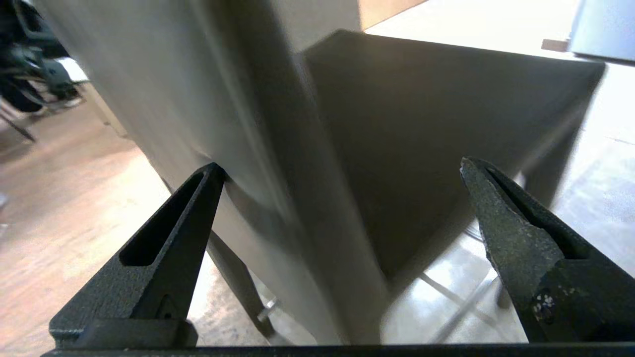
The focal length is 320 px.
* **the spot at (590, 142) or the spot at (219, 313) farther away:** the spot at (590, 142)
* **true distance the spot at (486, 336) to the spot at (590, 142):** 30.5 inches
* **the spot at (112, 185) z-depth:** 52.6 inches
